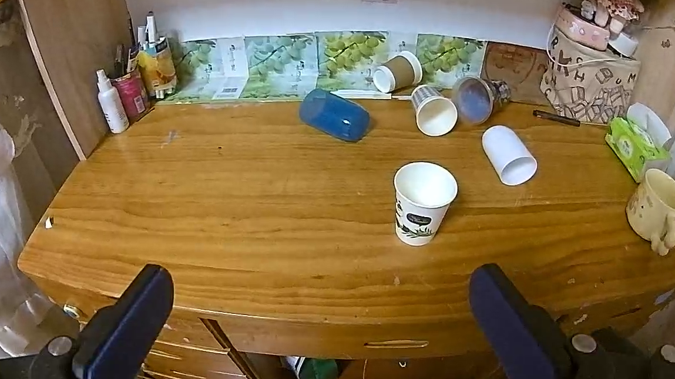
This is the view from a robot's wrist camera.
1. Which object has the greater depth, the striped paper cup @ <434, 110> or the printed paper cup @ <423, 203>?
the striped paper cup
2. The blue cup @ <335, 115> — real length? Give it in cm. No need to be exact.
12 cm
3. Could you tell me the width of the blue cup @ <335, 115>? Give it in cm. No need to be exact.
6 cm
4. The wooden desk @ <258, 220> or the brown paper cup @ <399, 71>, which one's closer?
the wooden desk
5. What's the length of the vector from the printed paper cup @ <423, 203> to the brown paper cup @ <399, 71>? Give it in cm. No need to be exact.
35 cm
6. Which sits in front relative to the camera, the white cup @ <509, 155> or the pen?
the white cup
